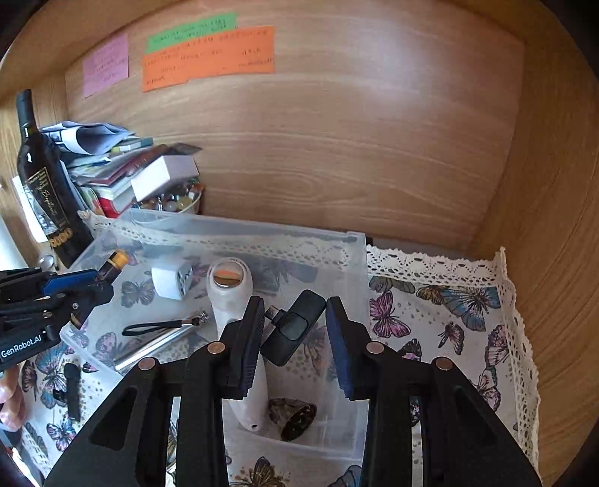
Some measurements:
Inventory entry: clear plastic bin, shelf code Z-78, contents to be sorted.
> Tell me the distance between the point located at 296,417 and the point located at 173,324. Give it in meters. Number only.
0.13
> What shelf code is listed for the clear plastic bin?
The shelf code listed is Z-78.
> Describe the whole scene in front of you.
A clear bin holding a few small items, including a white handheld device and a white cube-shaped item, sits on a lace-edged cloth printed with butterflies. Behind it on the left are a dark bottle and a pile of papers and boxes, with colourful sticky notes on the wooden panel above. My black gripper jaws are in the foreground with a small dark object between them, and another gripper arm reaches in from the left.
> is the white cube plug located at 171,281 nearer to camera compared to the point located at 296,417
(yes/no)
no
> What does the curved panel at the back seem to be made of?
Wood or wood-look board
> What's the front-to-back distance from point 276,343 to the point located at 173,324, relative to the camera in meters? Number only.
0.06
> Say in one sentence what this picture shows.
A black gripper holds a small dark object over a clear plastic bin of small items, on a butterfly-print cloth with a wooden panel behind.
